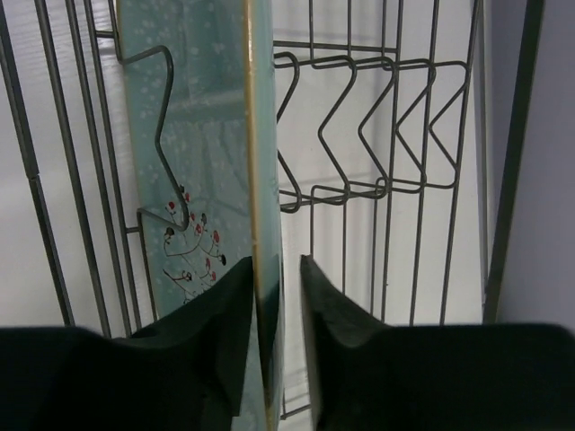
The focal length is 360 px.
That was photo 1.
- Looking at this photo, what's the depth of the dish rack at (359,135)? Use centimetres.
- 29.8 centimetres
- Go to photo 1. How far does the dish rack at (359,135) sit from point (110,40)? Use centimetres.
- 19.1 centimetres
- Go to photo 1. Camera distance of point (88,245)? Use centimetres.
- 22.5 centimetres
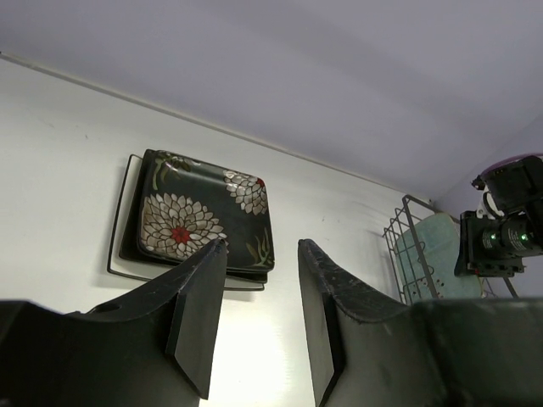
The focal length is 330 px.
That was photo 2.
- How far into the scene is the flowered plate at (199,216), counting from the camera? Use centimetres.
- 48.3 centimetres
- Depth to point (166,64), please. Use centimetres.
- 63.3 centimetres
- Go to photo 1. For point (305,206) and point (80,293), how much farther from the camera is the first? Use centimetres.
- 6.3 centimetres
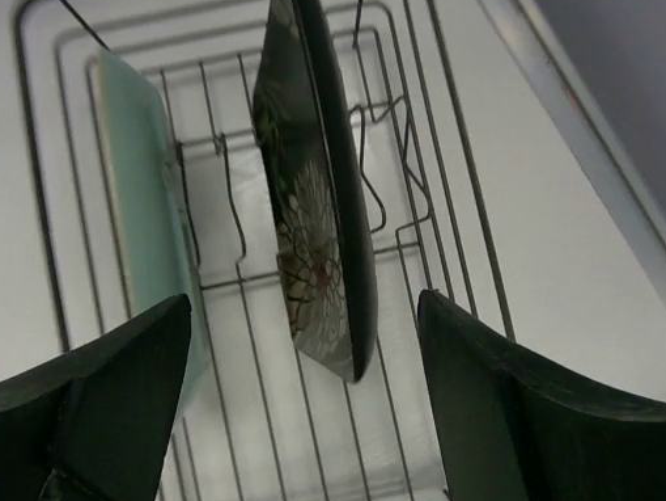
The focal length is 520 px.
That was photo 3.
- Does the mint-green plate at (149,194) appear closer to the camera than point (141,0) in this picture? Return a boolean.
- True
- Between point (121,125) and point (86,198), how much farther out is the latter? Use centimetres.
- 14.0 centimetres
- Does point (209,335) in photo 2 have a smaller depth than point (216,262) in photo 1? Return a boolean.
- True
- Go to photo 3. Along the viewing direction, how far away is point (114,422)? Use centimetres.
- 9.5 centimetres
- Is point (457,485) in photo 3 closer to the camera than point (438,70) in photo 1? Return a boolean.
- True
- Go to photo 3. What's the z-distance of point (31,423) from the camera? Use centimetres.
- 6.9 centimetres
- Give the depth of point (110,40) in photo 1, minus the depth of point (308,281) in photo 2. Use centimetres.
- 9.8 centimetres
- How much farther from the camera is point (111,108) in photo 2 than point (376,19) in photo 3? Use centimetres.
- 18.2 centimetres
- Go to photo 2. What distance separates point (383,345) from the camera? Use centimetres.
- 4.5 centimetres
